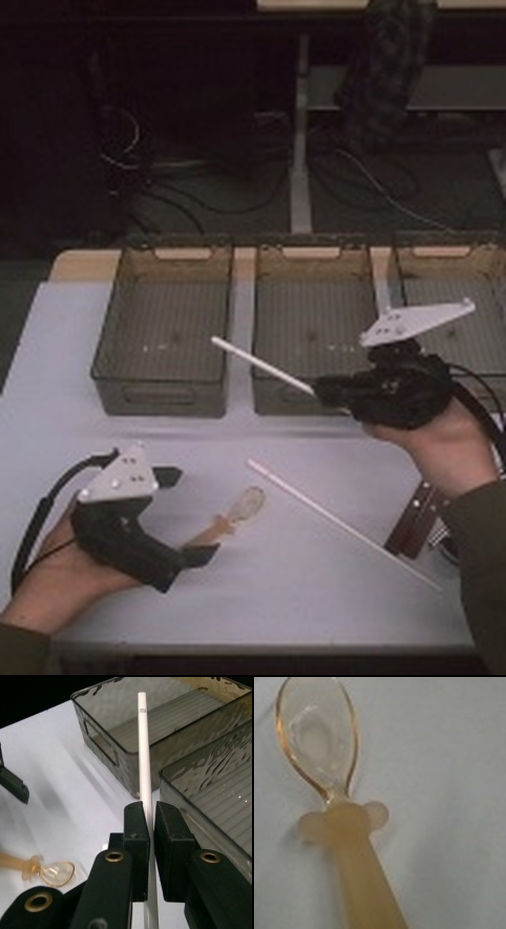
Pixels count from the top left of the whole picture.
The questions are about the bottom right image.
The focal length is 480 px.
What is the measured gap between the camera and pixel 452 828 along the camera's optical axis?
16.4 cm

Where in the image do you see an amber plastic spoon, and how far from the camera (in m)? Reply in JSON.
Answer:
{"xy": [332, 804], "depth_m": 0.152}

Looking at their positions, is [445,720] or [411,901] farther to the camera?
[445,720]

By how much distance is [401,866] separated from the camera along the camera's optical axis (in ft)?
0.501

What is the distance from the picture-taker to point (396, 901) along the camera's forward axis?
136mm

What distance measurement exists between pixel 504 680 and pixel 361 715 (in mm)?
68

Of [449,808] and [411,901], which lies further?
[449,808]

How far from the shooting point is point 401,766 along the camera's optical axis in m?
0.173

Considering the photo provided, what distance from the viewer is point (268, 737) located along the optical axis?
16.7 centimetres

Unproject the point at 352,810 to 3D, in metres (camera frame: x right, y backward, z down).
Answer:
(-0.009, -0.148, 0.002)

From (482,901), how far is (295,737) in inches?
3.20

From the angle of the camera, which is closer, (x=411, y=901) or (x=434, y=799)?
(x=411, y=901)

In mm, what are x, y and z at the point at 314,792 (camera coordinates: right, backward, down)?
(-22, -159, -3)

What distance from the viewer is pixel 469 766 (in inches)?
7.05

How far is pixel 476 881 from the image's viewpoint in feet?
0.510

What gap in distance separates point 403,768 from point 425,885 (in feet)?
0.141

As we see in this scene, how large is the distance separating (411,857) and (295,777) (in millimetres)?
46

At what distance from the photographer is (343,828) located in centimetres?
14.4
